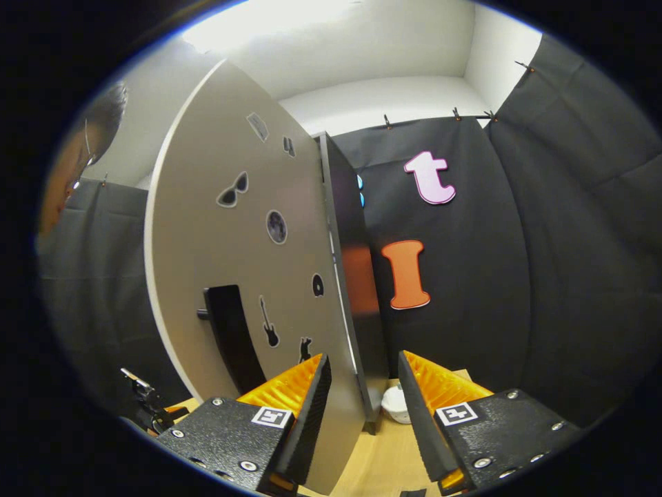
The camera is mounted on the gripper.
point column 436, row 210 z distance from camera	742 mm
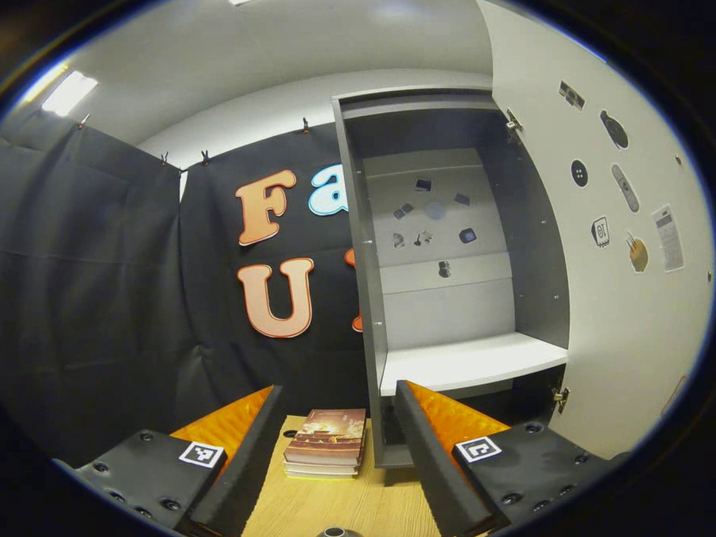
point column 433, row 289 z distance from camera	608 mm
